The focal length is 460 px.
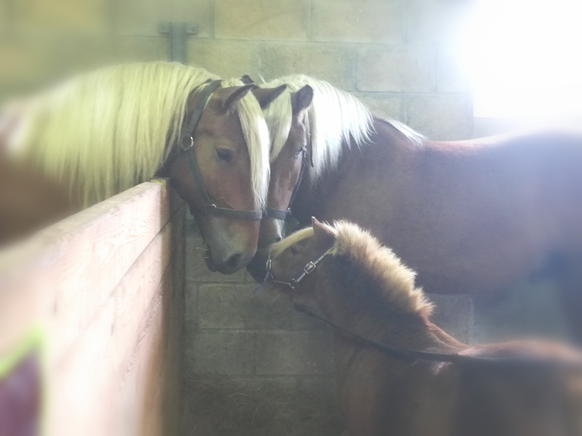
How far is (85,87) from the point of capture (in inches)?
55.7

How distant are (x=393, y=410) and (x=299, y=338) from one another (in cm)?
106

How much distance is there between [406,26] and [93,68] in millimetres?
1459

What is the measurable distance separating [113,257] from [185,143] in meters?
0.93

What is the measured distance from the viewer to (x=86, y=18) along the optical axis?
1.20 m

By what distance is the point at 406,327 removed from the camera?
3.94 ft

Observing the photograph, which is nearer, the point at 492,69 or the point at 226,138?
the point at 226,138

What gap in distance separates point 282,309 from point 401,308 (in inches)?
37.2

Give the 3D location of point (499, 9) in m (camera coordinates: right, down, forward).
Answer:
(0.99, -1.00, 2.17)

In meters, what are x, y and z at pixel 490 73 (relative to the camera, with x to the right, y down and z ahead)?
(0.96, -0.70, 2.19)

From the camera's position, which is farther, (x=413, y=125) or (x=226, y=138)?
(x=413, y=125)

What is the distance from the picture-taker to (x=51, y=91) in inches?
46.8

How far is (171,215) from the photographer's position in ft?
4.75

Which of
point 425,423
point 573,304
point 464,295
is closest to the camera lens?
point 425,423

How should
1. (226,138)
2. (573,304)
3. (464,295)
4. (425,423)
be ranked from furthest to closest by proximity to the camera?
1. (464,295)
2. (573,304)
3. (226,138)
4. (425,423)

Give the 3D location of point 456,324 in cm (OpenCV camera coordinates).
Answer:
(78, 50, 213)

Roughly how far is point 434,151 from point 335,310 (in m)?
0.87

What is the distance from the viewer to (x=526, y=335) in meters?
2.11

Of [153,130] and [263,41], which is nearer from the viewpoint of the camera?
[153,130]

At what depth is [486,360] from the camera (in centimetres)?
96

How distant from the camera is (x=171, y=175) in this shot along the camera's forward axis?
1.47m

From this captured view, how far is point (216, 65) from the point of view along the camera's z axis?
204 cm

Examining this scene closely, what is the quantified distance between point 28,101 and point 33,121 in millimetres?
258
